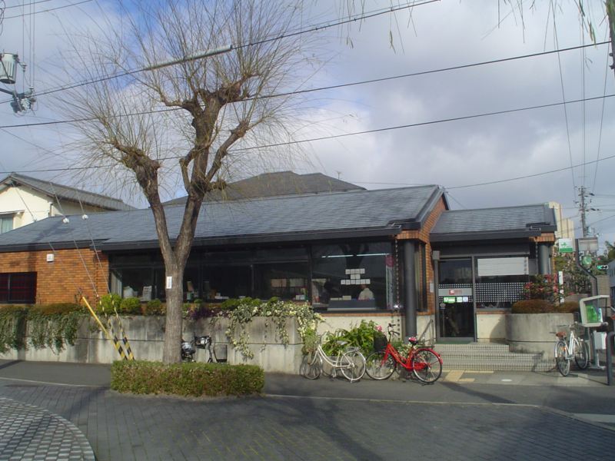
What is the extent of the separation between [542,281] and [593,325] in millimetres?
2230

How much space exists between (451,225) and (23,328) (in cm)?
1261

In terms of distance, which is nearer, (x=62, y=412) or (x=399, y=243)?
(x=62, y=412)

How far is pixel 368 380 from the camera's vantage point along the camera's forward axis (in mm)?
12859

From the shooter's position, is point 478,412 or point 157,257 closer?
point 478,412

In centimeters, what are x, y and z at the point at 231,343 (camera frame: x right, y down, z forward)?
(-180, 270, 1429)

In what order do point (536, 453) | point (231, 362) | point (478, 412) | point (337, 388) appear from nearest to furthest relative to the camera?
point (536, 453) → point (478, 412) → point (337, 388) → point (231, 362)

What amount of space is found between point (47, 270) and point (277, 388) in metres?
10.6

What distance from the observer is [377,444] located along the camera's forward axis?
7.57 meters

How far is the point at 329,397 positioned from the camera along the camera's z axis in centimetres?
1097

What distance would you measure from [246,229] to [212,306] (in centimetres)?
265

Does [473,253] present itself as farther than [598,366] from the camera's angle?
Yes

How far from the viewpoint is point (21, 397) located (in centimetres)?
1115

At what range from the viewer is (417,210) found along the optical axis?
1590 centimetres

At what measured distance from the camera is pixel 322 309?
51.0 feet

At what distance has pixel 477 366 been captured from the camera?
1405 cm

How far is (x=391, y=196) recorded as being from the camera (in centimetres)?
1841

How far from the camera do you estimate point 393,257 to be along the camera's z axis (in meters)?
15.3

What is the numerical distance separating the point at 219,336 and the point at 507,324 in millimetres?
7038

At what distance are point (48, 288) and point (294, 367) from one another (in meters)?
9.63

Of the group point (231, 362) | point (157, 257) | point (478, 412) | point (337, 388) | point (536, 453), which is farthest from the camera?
point (157, 257)

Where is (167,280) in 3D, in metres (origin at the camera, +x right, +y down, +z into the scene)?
(-2.66, 0.95, 11.38)

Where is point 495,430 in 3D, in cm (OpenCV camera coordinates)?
(258, 275, 824)
